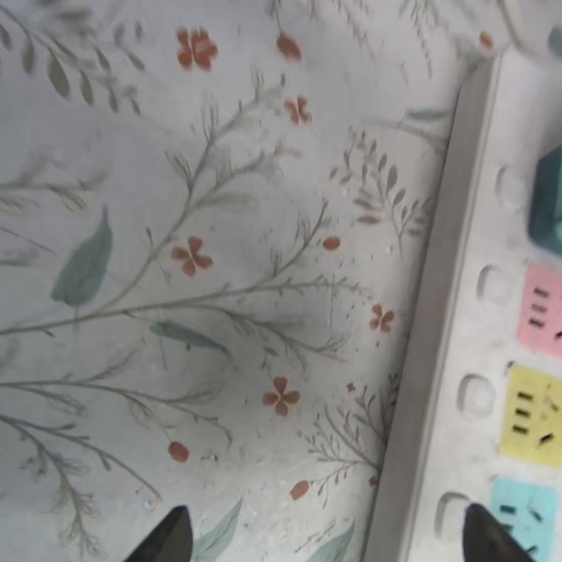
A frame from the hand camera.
By how much, and which way, is the white power strip seen at (522, 110) off to the side of the gripper? No need to be exact. -> 3 inches right to line up with the white power strip seen at (522, 110).
how far do I still have to push forward to be even with the white power strip seen at (522, 110)
No need to be exact. -> 5 inches ahead.
To point directly at the white power strip seen at (522, 110), which way does the arm need to shift in the wrist camera view, upward or downward? -> In the picture, up.
